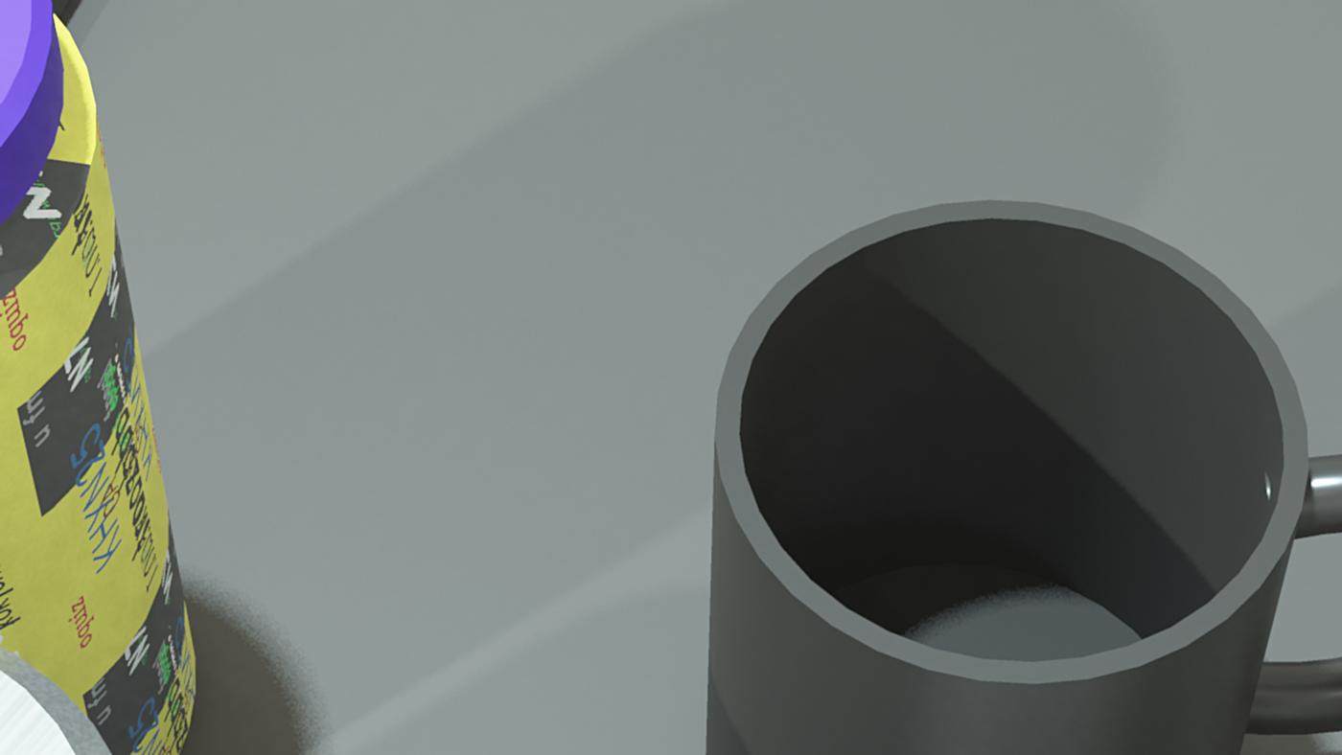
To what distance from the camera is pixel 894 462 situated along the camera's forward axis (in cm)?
51.7

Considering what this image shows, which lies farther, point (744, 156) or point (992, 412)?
point (744, 156)

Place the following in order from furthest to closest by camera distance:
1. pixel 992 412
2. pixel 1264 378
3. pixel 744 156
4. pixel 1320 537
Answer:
pixel 744 156 → pixel 1320 537 → pixel 992 412 → pixel 1264 378

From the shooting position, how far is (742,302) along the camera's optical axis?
0.574 meters

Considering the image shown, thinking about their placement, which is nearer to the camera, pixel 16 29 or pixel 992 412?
pixel 16 29

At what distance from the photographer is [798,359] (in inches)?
18.95

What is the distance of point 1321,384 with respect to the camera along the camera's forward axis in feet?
1.854

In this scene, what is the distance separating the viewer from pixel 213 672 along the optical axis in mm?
534

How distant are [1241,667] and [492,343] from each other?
15.2 cm

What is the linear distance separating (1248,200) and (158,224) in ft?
0.559

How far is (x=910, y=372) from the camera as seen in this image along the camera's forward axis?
501 mm

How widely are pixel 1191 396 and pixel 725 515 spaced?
7.0 centimetres

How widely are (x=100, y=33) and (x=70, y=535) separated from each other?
0.169 metres

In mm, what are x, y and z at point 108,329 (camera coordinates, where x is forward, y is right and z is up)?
(445, -67, 6)

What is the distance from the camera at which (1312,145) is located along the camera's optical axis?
59.3cm

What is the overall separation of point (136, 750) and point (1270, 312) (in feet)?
0.618

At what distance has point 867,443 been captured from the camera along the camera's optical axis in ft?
1.675

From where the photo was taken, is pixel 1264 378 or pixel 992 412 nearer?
pixel 1264 378

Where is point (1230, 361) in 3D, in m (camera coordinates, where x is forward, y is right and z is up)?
(0.472, 0.071, 0.002)

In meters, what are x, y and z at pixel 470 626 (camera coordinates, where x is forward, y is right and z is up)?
(0.539, -0.029, -0.036)

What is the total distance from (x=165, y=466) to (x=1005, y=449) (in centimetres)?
12.7

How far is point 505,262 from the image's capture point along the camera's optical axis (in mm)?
578

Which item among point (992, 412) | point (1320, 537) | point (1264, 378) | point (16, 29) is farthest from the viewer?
point (1320, 537)
